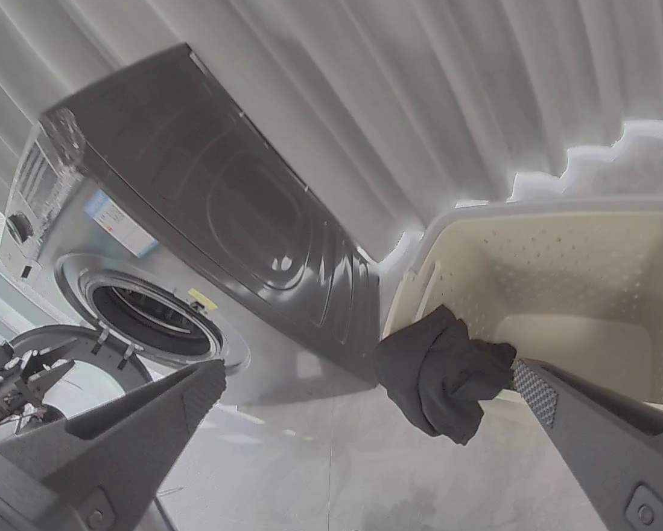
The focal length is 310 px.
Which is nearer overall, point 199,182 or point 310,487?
point 199,182

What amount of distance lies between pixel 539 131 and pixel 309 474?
1031 millimetres

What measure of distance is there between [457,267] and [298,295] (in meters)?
0.304

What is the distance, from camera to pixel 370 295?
0.883 metres

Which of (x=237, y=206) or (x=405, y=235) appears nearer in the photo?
(x=237, y=206)

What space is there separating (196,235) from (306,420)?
608 mm

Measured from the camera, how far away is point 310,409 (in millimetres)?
851

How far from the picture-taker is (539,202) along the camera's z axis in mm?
371

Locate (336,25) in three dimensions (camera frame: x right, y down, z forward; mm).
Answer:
(-2, -507, 546)

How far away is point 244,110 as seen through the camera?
650mm

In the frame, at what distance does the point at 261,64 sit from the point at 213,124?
0.650 feet

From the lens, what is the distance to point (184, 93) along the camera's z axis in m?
0.518

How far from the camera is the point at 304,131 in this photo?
72.7cm

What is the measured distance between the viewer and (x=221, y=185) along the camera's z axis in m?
0.540

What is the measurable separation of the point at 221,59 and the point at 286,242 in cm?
42.9

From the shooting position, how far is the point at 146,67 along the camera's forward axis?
0.447 m

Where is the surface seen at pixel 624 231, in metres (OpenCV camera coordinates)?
(0.381, -0.028, 0.306)

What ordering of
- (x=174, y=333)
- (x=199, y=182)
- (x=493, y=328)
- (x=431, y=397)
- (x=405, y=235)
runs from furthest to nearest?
(x=405, y=235)
(x=174, y=333)
(x=493, y=328)
(x=199, y=182)
(x=431, y=397)

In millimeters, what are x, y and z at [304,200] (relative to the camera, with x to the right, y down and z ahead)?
(-68, -157, 762)

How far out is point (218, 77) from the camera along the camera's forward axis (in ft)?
1.951

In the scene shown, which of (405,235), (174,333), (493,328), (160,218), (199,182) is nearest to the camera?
(160,218)

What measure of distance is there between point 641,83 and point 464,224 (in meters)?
0.723

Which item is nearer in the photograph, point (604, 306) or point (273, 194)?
point (604, 306)
